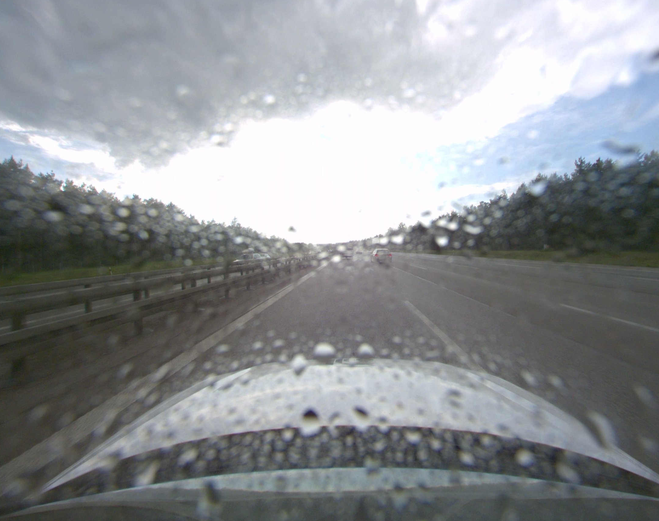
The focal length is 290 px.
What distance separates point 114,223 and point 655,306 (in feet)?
225

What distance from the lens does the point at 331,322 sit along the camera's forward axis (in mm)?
6181

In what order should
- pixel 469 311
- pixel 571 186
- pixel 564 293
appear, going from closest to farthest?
pixel 469 311
pixel 564 293
pixel 571 186

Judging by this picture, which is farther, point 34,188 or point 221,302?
point 34,188

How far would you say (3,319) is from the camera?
367 cm

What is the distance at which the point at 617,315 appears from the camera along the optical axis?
5959 mm

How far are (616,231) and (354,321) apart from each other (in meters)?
47.9

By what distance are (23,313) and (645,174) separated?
183 feet

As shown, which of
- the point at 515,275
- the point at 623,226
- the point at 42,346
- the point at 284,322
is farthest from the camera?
the point at 623,226

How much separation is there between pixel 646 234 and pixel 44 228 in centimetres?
7758

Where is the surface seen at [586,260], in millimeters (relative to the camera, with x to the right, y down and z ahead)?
(26156, 0, 28356)

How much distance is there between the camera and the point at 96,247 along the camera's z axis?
59.2 metres

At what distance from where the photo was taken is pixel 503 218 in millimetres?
55966

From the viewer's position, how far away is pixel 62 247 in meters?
46.6

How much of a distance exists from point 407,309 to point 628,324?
4.17 m

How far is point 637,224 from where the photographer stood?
109 ft

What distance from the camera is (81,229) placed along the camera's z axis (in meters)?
50.3

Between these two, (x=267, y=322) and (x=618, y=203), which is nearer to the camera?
(x=267, y=322)

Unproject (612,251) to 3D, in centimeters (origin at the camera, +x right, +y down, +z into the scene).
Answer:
(3234, -97, 3167)

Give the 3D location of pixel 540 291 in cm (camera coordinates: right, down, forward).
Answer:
(698, 101, 934)

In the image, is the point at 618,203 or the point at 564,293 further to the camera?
the point at 618,203

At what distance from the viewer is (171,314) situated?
755 centimetres

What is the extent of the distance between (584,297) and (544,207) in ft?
152
